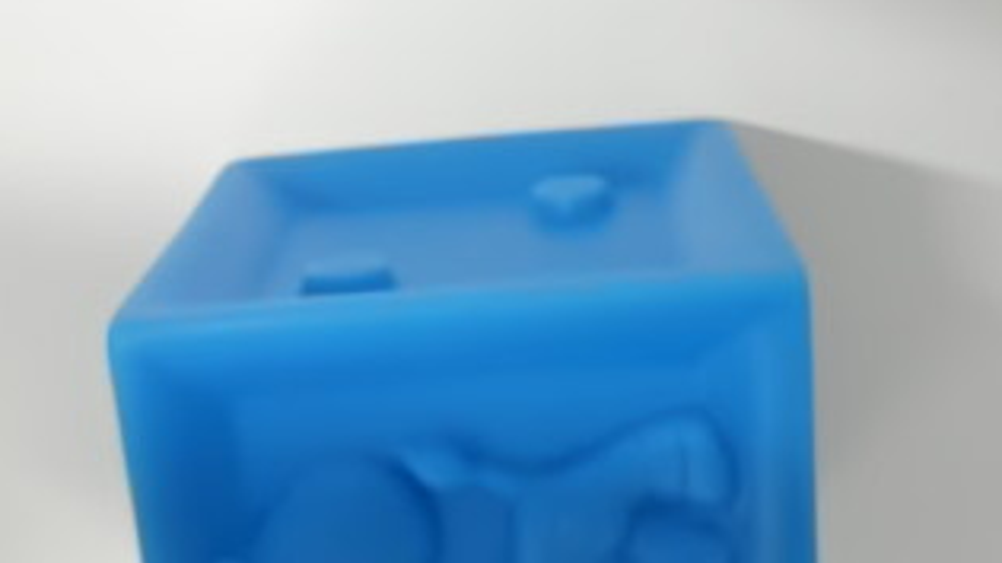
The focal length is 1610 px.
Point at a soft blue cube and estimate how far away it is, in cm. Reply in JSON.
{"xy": [466, 399], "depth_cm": 12.4}
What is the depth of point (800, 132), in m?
0.170
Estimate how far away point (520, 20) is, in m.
0.166
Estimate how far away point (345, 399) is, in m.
0.122
